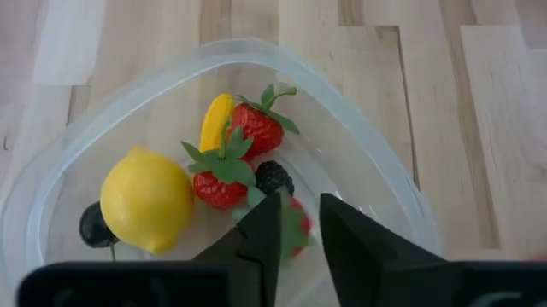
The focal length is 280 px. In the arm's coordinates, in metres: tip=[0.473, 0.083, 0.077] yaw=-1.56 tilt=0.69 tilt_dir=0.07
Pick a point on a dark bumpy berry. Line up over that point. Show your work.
Dark bumpy berry: pixel (273, 177)
Going straight down, the gripper lands at: (297, 220)
Error right in the image ~ -0.013 m
Error up in the image ~ 0.020 m
Image right, in the arm's axes = (cos(yaw), sin(yaw)) = (cos(-1.56), sin(-1.56)) = (0.011, -1.000)
Image up, in the arm's axes = (-sin(yaw), cos(yaw)) = (1.000, 0.011)
Move = error right * image right + error up * image up = -0.013 * (0.011, -1.000) + 0.020 * (1.000, 0.011) = (0.020, 0.013) m
New position = tip + move = (0.473, 0.083) + (0.020, 0.013) = (0.493, 0.096) m
Length of the move = sqrt(0.020**2 + 0.013**2) = 0.024 m
Lined up before moving (within 0.02 m)? 0.024 >= 0.02, so no
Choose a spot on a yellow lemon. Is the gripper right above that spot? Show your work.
Yellow lemon: pixel (147, 199)
Going straight down, the gripper lands at: (297, 220)
Error right in the image ~ -0.070 m
Error up in the image ~ 0.005 m
Image right, in the arm's axes = (cos(yaw), sin(yaw)) = (cos(-1.56), sin(-1.56)) = (0.011, -1.000)
Image up, in the arm's axes = (-sin(yaw), cos(yaw)) = (1.000, 0.011)
Move = error right * image right + error up * image up = -0.070 * (0.011, -1.000) + 0.005 * (1.000, 0.011) = (0.004, 0.070) m
New position = tip + move = (0.473, 0.083) + (0.004, 0.070) = (0.477, 0.153) m
Length of the move = sqrt(0.004**2 + 0.070**2) = 0.070 m
Lined up (within 0.02 m)? 0.070 >= 0.02, so no
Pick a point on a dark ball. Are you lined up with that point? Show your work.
Dark ball: pixel (97, 225)
Going straight down, the gripper lands at: (297, 220)
Error right in the image ~ -0.107 m
Error up in the image ~ -0.005 m
Image right, in the arm's axes = (cos(yaw), sin(yaw)) = (cos(-1.56), sin(-1.56)) = (0.011, -1.000)
Image up, in the arm's axes = (-sin(yaw), cos(yaw)) = (1.000, 0.011)
Move = error right * image right + error up * image up = -0.107 * (0.011, -1.000) + (-0.005) * (1.000, 0.011) = (-0.006, 0.107) m
New position = tip + move = (0.473, 0.083) + (-0.006, 0.107) = (0.467, 0.190) m
Length of the move = sqrt((-0.006)**2 + 0.107**2) = 0.107 m
Lined up (within 0.02 m)? 0.107 >= 0.02, so no
